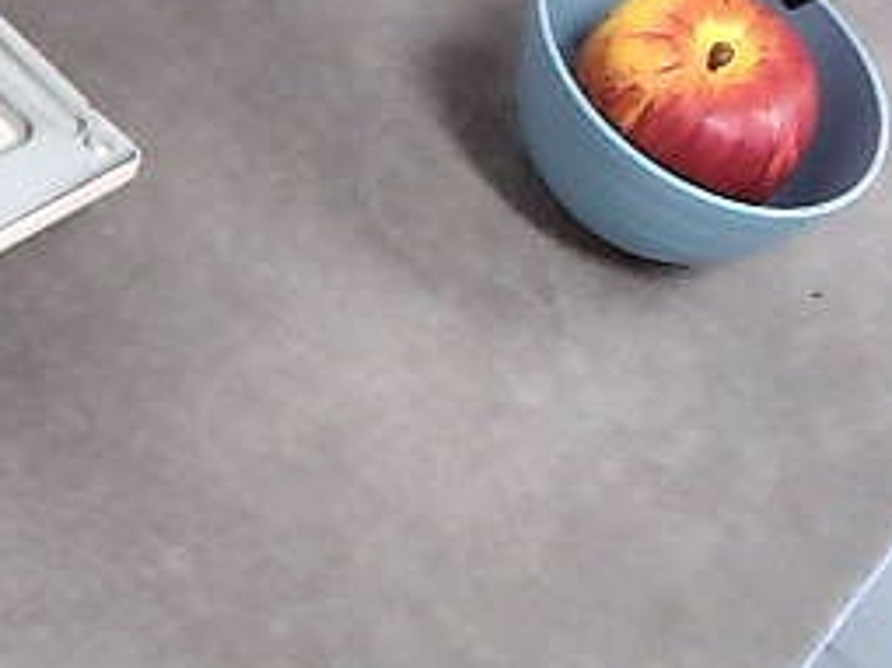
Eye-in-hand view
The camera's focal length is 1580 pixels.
1. Tell me the width of the apple in the real world.
1. 52 millimeters
2. 74 millimeters
2. 74 millimeters
2. What depth does the camera see the grey table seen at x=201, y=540 at?
1. 724 millimeters
2. 412 millimeters
2. 412 millimeters
3. What distance is the bowl from the camera at?
1. 197 millimeters
2. 301 millimeters
3. 129 millimeters
4. 460 millimeters
4. 460 millimeters
